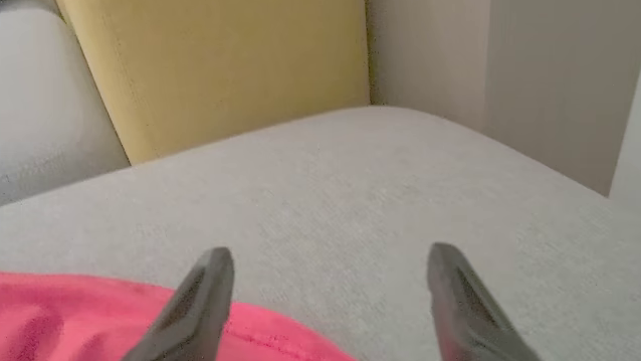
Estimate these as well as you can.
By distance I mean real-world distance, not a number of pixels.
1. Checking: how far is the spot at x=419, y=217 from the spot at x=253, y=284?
11.2 centimetres
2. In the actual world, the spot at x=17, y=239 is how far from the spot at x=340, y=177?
22.7 centimetres
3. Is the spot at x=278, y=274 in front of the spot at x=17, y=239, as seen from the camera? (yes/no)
yes
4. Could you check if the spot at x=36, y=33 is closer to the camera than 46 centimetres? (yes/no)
no
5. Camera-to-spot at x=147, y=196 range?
36.6 centimetres
